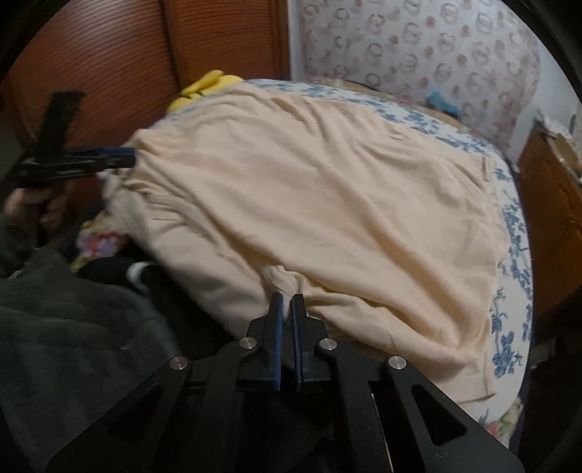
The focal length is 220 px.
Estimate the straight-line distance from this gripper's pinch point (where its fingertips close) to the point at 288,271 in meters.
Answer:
0.023

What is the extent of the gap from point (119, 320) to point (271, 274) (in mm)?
168

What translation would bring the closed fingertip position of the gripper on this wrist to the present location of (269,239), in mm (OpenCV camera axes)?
(-12, -37, 31)

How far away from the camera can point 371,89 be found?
115.1cm

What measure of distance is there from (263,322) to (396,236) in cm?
11.4

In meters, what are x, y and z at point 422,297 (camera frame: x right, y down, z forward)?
(0.091, 0.037, 0.125)

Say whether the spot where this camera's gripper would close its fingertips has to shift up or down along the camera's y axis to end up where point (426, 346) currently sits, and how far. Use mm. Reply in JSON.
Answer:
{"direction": "down", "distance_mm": 25}

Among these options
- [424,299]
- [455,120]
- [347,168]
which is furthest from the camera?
[455,120]

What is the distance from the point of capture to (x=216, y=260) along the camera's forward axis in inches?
6.41

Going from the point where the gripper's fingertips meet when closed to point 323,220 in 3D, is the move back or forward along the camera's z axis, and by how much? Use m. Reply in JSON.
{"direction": "forward", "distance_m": 0.040}

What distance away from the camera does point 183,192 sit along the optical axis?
0.197 meters

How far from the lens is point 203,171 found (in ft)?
0.723

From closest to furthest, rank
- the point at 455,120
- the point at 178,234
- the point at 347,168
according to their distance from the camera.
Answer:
the point at 178,234 < the point at 347,168 < the point at 455,120

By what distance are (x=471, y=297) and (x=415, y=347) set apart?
59 mm

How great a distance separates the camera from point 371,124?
27.3cm

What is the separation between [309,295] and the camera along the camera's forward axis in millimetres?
136

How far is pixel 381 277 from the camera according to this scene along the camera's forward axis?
134 millimetres

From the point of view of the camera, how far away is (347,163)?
0.688 feet

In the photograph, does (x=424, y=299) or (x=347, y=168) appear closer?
(x=424, y=299)

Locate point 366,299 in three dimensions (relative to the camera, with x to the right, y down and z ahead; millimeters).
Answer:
(51, 37, 130)

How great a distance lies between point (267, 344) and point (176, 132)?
0.332 m

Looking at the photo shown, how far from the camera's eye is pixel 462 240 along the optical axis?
14.0cm

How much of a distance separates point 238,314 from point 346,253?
84 millimetres

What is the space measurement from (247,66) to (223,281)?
4.235 ft

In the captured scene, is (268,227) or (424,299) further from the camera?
(268,227)

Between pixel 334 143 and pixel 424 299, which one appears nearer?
pixel 424 299

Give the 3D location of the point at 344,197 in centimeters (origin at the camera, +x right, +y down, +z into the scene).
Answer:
(5.0, -3.6, 18.0)
